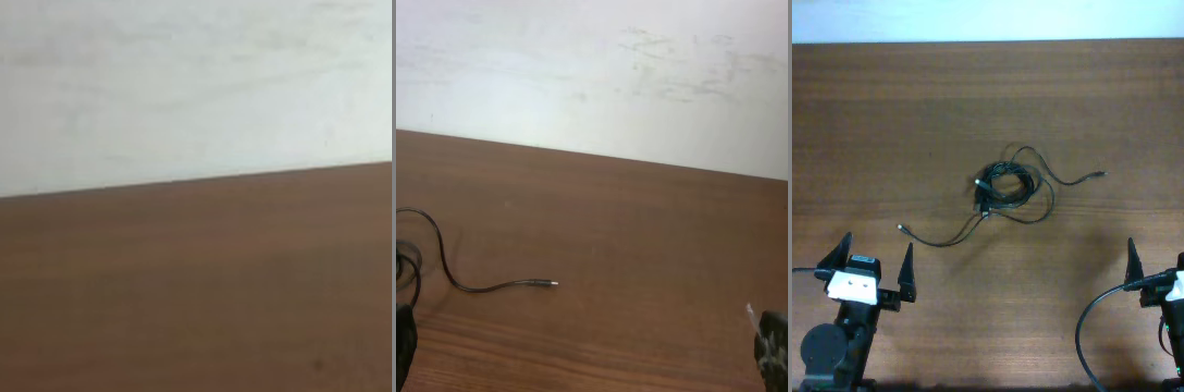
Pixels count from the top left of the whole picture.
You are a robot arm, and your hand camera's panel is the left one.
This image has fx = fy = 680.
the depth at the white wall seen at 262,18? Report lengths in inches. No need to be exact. 23 inches, roughly.
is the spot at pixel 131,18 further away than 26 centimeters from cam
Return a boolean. True
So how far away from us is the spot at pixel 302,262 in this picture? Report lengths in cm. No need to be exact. The spot at pixel 302,262 sits about 49 centimeters away.
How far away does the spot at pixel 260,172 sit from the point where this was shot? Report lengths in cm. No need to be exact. 64 centimeters.
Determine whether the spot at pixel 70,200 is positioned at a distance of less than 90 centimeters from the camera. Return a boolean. True
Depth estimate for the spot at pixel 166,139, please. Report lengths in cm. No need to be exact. I'd estimate 63 centimeters.
